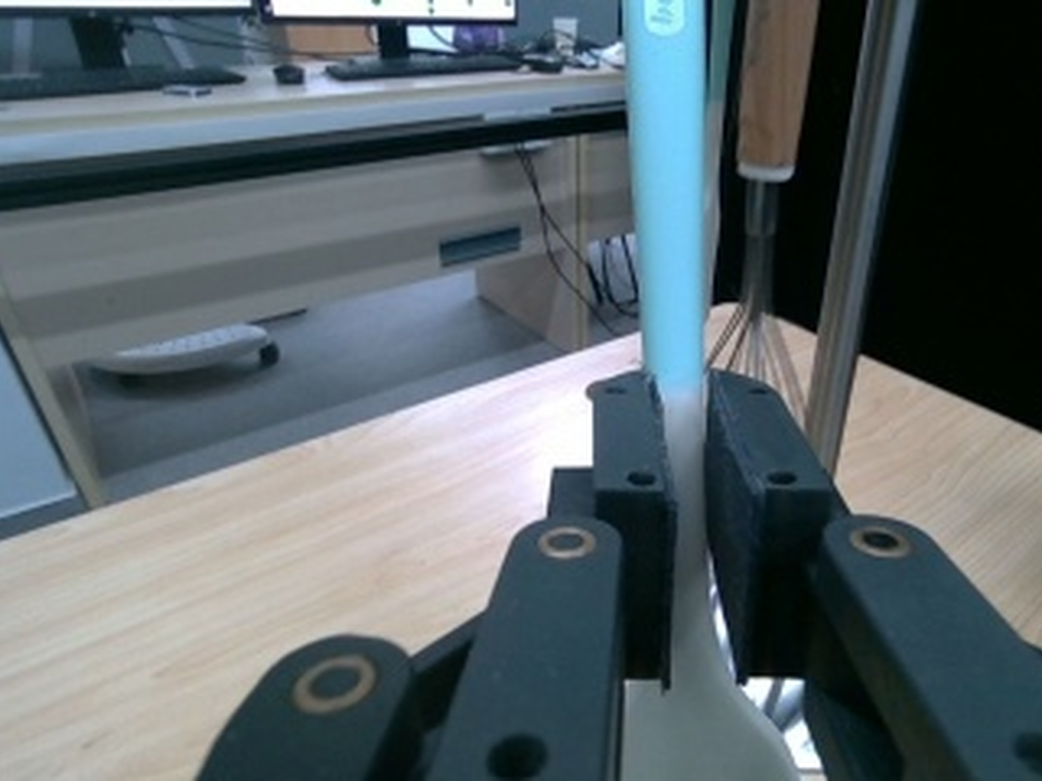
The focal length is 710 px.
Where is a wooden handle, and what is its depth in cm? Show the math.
Position in the image: (779, 86)
Edge pixels: (744, 84), (806, 93)
Size in pixels = √((806 - 744)² + (93 - 84)²) = 63 px
Real size ≈ 1.9 cm
Depth = focal length · real size / size in pixels = 710 · 1.9 / 63 = 21.4 cm
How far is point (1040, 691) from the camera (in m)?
0.052
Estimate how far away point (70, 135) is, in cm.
110.2
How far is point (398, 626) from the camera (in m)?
0.418
